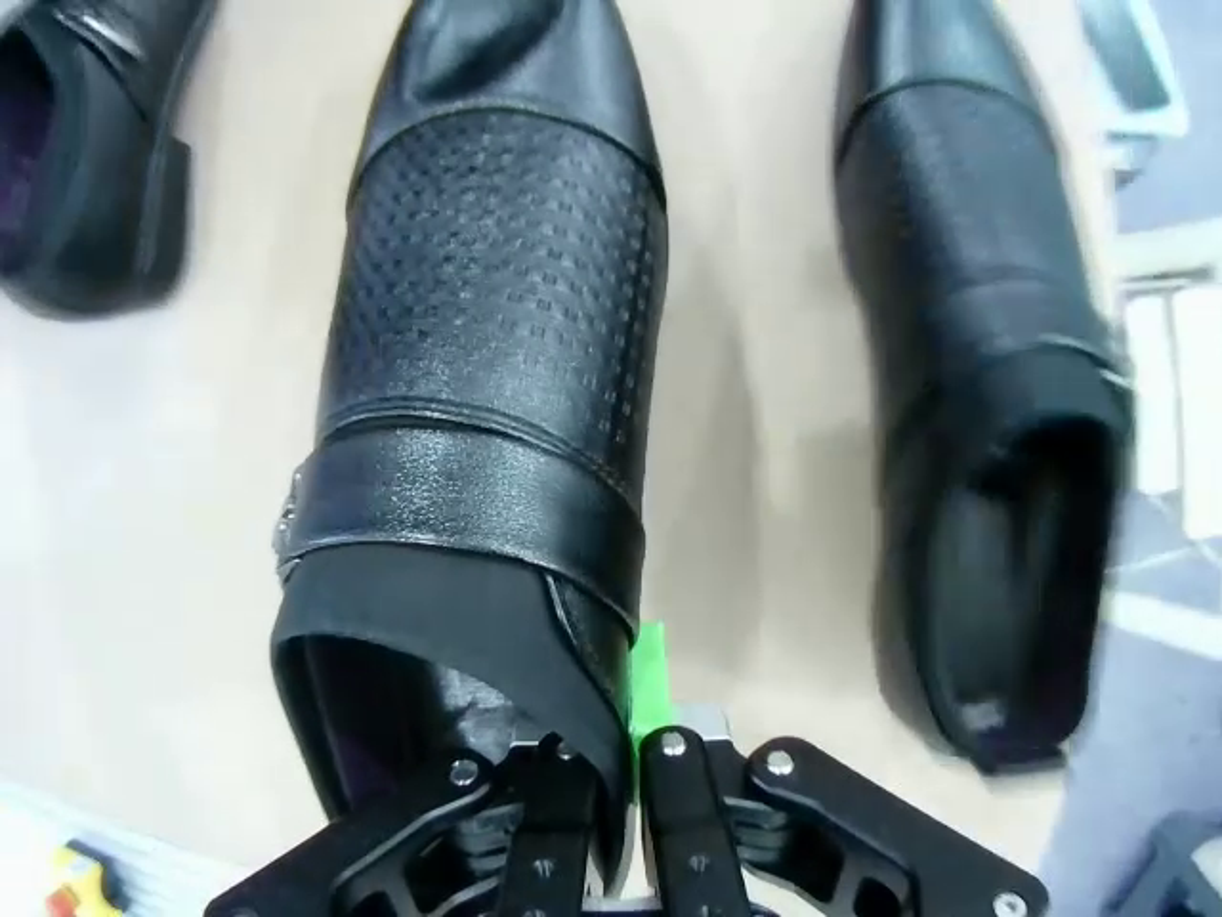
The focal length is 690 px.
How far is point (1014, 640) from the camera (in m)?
0.191
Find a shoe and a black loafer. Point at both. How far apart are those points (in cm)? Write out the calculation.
Shoe: pixel (999, 371), depth ~ 13.4 cm
Black loafer: pixel (464, 539), depth ~ 10.2 cm
Gap across the image ~ 11.1 cm
Depth gap = 13.4 - 10.2 = 3.2 cm
Straight-line distance = sqrt(gap across the image**2 + depth gap**2) = sqrt(11.1**2 + 3.2**2) = 11.6 cm
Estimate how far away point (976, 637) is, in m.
0.193
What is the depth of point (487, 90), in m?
0.126
